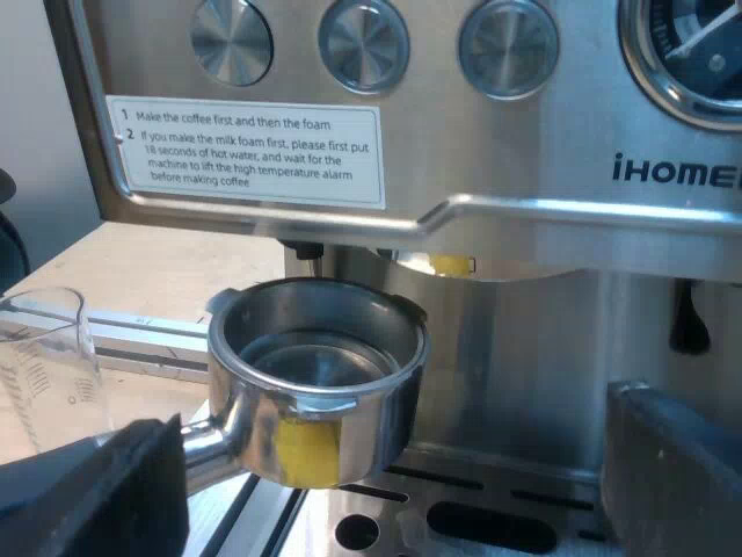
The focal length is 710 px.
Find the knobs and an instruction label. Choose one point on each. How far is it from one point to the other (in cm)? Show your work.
Knobs: at (363, 41), depth ~ 15.0 cm
Instruction label: at (249, 151), depth ~ 17.1 cm
Gap across the image ~ 3.4 cm
Depth gap = 17.1 - 15.0 = 2.1 cm
Straight-line distance = sqrt(gap across the image**2 + depth gap**2) = sqrt(3.4**2 + 2.1**2) = 4.0 cm
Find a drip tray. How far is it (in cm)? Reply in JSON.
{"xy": [464, 516], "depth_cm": 31.7}
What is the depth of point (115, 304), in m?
0.595
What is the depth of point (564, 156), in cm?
15.1
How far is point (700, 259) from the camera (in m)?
0.154
